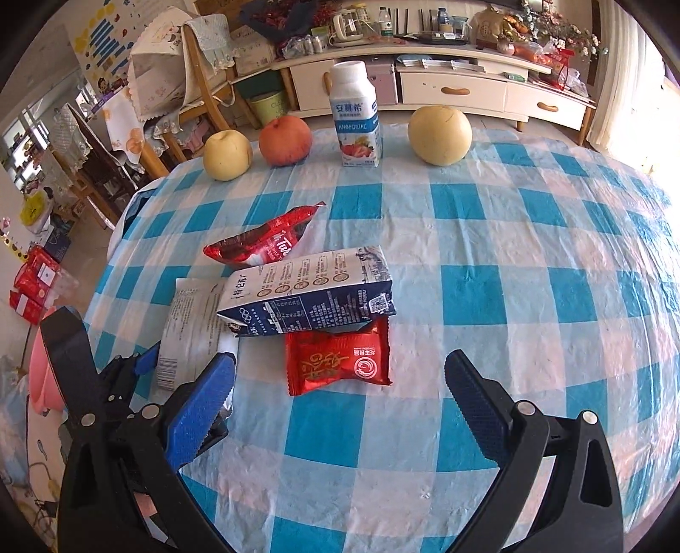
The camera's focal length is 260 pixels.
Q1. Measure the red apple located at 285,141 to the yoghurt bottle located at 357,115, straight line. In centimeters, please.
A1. Approximately 11.0 centimeters.

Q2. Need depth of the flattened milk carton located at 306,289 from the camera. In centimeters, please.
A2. The flattened milk carton located at 306,289 sits about 17.8 centimeters away.

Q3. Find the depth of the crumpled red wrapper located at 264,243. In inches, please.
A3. 8.7 inches.

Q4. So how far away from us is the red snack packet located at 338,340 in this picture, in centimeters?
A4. Depth: 18.2 centimeters.

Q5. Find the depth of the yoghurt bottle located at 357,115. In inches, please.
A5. That's 9.8 inches.

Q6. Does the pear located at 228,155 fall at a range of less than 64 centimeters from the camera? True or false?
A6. True

